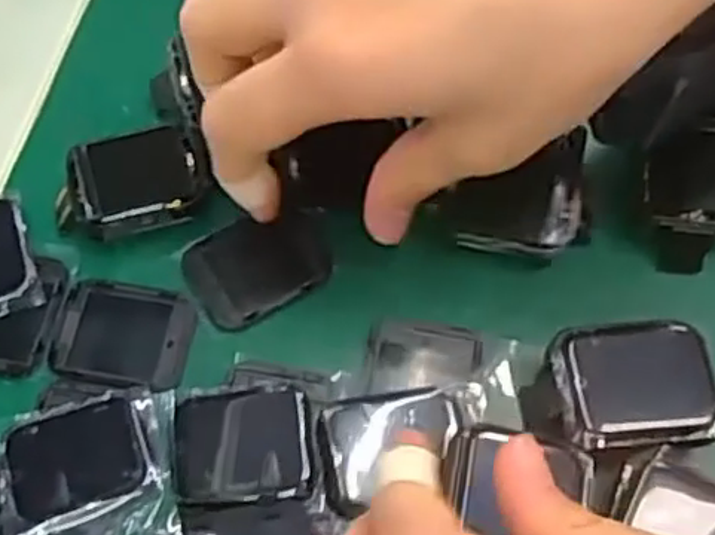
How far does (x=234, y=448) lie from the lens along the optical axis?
233 millimetres

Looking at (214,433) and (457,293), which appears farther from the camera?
(457,293)

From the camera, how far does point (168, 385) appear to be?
24.7cm

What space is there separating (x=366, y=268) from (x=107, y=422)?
0.090m

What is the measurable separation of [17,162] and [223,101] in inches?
3.78

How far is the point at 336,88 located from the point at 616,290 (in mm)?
123

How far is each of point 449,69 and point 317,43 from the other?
0.031 meters

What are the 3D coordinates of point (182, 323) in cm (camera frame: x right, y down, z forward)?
(-5.3, 1.7, 25.7)

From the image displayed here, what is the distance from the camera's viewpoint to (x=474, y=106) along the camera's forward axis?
8.26 inches

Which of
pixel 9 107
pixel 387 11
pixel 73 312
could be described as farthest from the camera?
pixel 9 107

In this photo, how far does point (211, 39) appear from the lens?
23.8 centimetres

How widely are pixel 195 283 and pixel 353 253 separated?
0.049m

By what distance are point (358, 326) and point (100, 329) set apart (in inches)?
3.07

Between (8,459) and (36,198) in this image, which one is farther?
(36,198)

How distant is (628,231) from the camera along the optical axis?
28.0 cm

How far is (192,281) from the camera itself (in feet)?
0.870

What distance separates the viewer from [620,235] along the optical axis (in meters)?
0.280

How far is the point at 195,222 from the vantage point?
0.272 m

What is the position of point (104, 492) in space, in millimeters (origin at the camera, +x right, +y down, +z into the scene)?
(-68, 60, 225)

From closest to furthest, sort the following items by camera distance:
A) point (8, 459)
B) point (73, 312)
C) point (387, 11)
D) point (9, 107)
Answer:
1. point (387, 11)
2. point (8, 459)
3. point (73, 312)
4. point (9, 107)

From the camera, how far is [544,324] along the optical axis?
0.279 m

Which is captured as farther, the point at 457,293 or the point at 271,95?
the point at 457,293

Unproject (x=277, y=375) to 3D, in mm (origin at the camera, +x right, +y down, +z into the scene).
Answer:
(-23, 31, 247)
